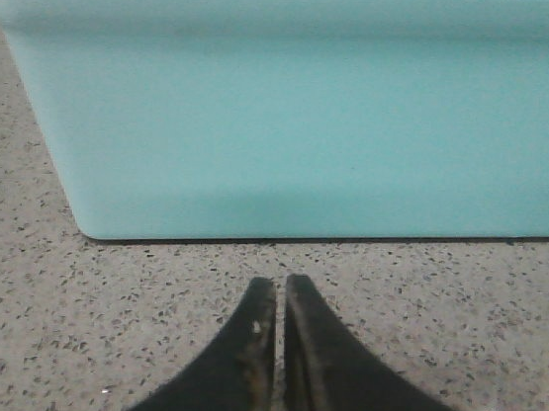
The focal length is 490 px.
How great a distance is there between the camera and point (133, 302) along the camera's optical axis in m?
0.172

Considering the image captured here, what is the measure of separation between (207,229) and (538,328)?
12.5 cm

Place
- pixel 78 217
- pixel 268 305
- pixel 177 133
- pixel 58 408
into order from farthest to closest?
pixel 78 217 → pixel 177 133 → pixel 58 408 → pixel 268 305

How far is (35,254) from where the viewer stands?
18.9 centimetres

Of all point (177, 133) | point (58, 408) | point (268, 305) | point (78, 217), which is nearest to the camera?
point (268, 305)

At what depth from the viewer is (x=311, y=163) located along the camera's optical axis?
17.3 centimetres

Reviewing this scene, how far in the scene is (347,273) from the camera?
0.618ft

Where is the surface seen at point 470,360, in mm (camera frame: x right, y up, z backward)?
(63, -50, -160)

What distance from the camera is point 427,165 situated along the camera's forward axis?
0.579ft

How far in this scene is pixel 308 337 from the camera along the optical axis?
0.083 meters

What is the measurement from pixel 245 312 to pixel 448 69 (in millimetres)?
106

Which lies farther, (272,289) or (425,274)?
(425,274)

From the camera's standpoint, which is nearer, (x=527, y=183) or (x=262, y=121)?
(x=262, y=121)

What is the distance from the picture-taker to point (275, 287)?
106mm

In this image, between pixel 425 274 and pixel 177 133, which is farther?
pixel 425 274

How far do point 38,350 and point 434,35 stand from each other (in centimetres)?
15.6

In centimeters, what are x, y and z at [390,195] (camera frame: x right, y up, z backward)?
(4.4, 0.4, -18.5)

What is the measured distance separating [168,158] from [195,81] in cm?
3.1

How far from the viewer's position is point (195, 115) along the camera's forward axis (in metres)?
0.158

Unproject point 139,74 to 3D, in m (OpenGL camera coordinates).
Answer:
(-0.041, 0.040, -0.148)

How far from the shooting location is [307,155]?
0.171 m

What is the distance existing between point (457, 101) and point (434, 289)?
2.75 inches

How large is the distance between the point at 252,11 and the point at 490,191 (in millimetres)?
112
